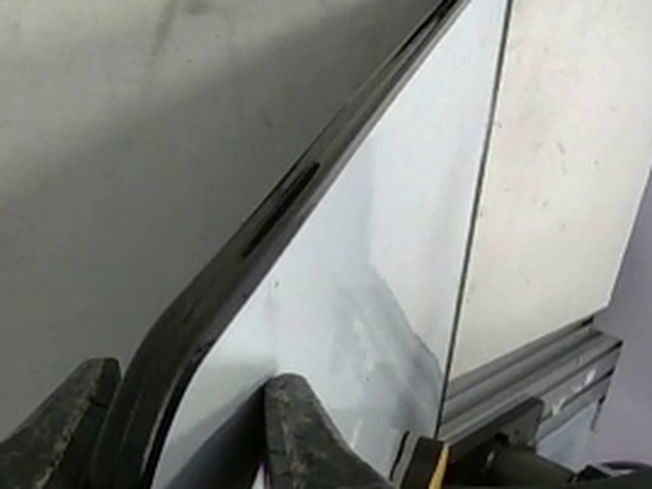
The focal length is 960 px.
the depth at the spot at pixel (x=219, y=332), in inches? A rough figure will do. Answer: 5 in
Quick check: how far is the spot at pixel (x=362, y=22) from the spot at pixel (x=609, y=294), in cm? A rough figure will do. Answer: 52 cm
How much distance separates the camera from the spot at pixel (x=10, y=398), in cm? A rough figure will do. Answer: 27 cm
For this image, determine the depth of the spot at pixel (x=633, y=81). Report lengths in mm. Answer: 688 mm
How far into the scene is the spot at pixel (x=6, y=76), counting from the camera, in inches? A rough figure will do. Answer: 9 in
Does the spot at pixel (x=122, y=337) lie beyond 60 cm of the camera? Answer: no
